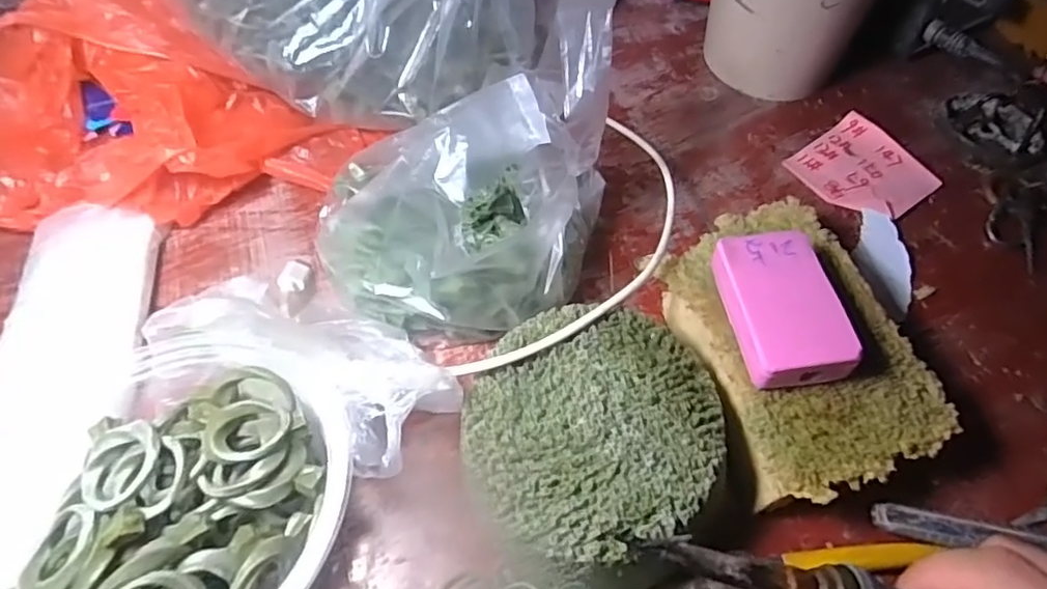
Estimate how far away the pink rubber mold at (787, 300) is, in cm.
27.0
